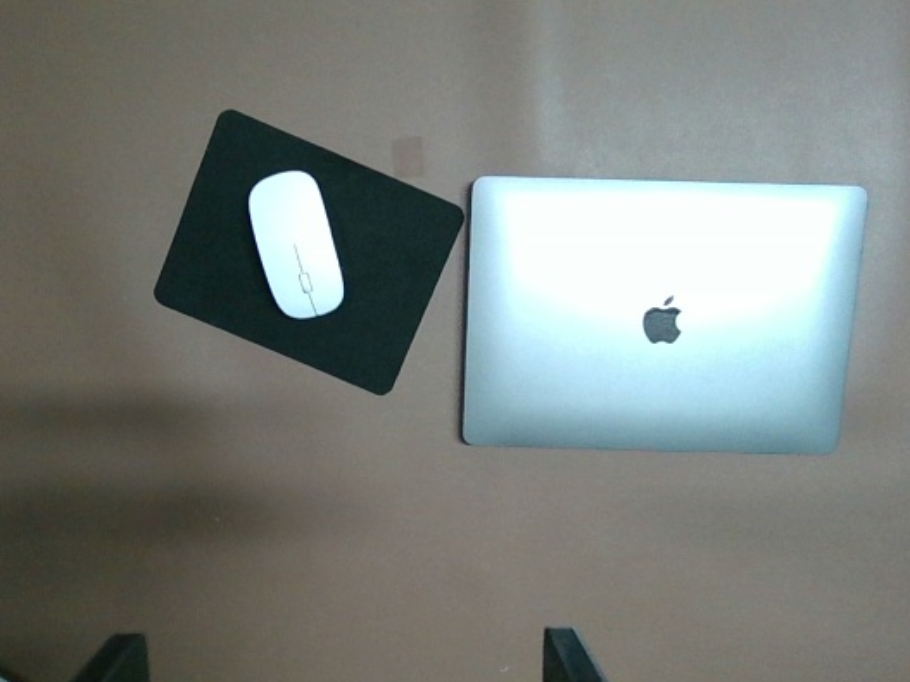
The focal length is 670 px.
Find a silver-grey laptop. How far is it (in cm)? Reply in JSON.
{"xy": [650, 315], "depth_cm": 52.2}
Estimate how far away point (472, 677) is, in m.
0.581
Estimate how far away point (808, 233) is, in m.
0.511
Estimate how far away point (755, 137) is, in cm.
50.7
